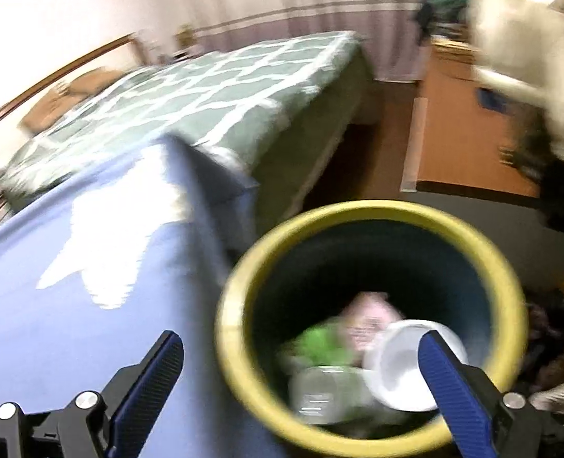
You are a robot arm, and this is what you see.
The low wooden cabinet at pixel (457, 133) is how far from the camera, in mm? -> 596 millimeters
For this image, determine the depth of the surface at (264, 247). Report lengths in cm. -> 28.6 centimeters
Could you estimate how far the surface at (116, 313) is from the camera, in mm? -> 208 millimeters
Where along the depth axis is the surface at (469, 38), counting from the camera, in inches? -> 47.7 inches
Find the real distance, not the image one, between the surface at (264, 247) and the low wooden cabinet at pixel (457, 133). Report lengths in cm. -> 55.2 centimeters
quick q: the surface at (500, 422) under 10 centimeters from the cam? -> yes
